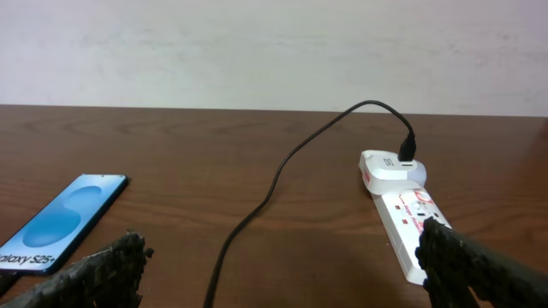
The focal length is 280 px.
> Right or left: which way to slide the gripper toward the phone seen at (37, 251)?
left
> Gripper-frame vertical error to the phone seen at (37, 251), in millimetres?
down: 137
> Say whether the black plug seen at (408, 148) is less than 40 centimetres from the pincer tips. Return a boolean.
True
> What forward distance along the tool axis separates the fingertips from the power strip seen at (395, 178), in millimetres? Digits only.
210
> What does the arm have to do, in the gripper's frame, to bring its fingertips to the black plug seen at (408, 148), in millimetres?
right: 160, down: 60 and forward: 231
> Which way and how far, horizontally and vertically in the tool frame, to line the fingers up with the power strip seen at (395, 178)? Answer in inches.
right: 5.6 and down: 3.5
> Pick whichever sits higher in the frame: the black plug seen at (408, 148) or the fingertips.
The black plug seen at (408, 148)
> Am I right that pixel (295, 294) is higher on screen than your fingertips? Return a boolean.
False
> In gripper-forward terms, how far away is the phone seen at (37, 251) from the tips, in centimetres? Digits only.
14.1
